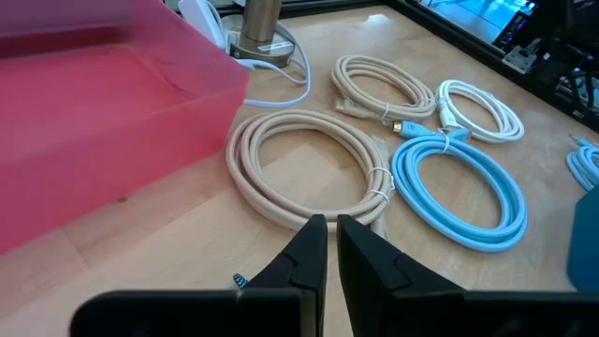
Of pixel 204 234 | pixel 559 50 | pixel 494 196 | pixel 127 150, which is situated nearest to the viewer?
pixel 127 150

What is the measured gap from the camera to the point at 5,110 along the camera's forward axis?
0.235 metres

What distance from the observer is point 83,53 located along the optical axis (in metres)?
0.293

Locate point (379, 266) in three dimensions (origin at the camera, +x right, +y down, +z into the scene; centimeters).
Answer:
(1.7, 2.1, 6.7)

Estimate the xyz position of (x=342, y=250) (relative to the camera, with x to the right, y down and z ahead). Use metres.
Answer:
(0.013, 0.025, 0.095)

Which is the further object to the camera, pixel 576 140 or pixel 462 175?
pixel 576 140

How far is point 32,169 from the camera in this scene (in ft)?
0.484

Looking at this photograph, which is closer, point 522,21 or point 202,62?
point 202,62

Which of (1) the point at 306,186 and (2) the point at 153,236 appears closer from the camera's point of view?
(2) the point at 153,236

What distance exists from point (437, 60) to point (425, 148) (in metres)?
0.304

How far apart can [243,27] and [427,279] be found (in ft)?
1.254

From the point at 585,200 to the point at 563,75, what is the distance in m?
0.340

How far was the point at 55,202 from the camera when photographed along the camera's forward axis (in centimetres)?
17.2

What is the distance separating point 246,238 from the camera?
0.735 ft

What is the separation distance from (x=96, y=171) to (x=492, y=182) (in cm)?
36.8

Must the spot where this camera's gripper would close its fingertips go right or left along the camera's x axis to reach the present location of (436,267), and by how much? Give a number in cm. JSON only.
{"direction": "right", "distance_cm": 10.3}

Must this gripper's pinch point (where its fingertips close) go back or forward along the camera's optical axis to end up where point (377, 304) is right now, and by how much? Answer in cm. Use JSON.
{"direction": "back", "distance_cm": 4.5}

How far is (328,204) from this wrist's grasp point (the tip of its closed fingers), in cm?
15.6

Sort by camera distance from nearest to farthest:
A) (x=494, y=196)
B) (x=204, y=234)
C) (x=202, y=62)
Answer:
(x=204, y=234)
(x=202, y=62)
(x=494, y=196)

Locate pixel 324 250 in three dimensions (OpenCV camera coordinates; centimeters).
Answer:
(0.6, 2.0, 7.8)

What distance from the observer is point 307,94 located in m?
0.361

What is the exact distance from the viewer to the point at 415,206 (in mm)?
280

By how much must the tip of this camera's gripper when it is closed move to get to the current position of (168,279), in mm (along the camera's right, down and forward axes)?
(-95, 49, 82)

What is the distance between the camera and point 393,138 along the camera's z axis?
0.357m

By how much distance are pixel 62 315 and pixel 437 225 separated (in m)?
0.277

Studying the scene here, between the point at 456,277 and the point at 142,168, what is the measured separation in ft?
0.851

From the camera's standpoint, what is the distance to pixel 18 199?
0.153 m
